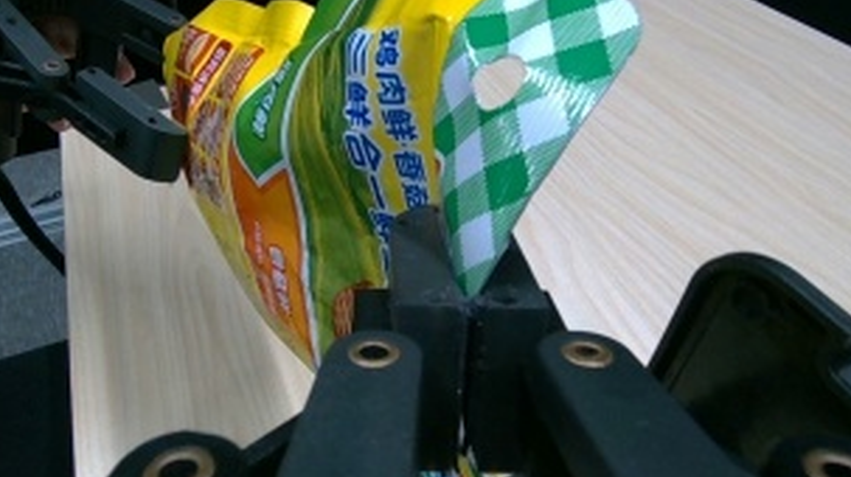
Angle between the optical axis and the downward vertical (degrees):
44
